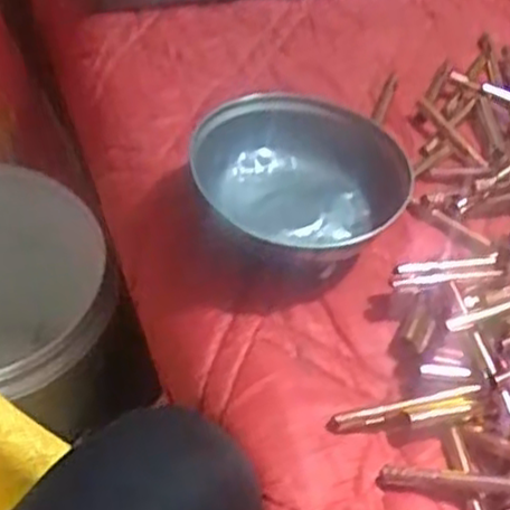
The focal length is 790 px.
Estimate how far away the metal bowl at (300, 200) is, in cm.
52.8
